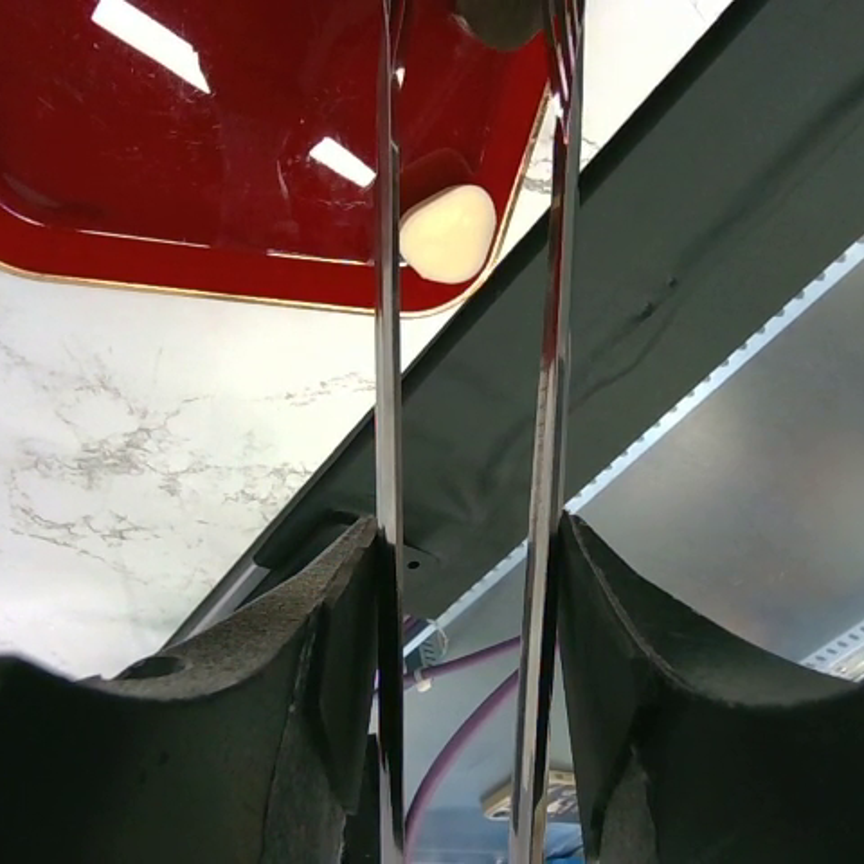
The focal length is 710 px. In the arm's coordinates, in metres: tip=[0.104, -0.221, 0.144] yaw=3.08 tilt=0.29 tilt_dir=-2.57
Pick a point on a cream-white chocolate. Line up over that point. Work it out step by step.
Cream-white chocolate: pixel (447, 233)
Spot straight below the gripper: (382, 250)
Offset right in the image ~ 0.020 m
Offset up in the image ~ 0.010 m
Image right, in the arm's axes = (cos(yaw), sin(yaw)) = (cos(3.08), sin(3.08)) = (-0.998, 0.062)
Image up, in the arm's axes = (-sin(yaw), cos(yaw)) = (-0.062, -0.998)
Move = offset right * image right + offset up * image up = 0.020 * (-0.998, 0.062) + 0.010 * (-0.062, -0.998) = (-0.021, -0.009) m
Target = tip + move = (0.104, -0.221) + (-0.021, -0.009) = (0.083, -0.230) m
Distance to move = sqrt((-0.021)**2 + (-0.009)**2) = 0.023 m
Lined up already (within 0.02 m)? 0.023 >= 0.02, so no
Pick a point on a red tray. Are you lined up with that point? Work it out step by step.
Red tray: pixel (143, 143)
Spot straight below the gripper: (382, 250)
Offset right in the image ~ -0.068 m
Offset up in the image ~ 0.042 m
Image right, in the arm's axes = (cos(yaw), sin(yaw)) = (cos(3.08), sin(3.08)) = (-0.998, 0.062)
Image up, in the arm's axes = (-sin(yaw), cos(yaw)) = (-0.062, -0.998)
Move = offset right * image right + offset up * image up = -0.068 * (-0.998, 0.062) + 0.042 * (-0.062, -0.998) = (0.065, -0.046) m
Target = tip + move = (0.104, -0.221) + (0.065, -0.046) = (0.169, -0.267) m
Distance to move = sqrt(0.065**2 + (-0.046)**2) = 0.080 m
Lined up (within 0.02 m)? 0.080 >= 0.02, so no
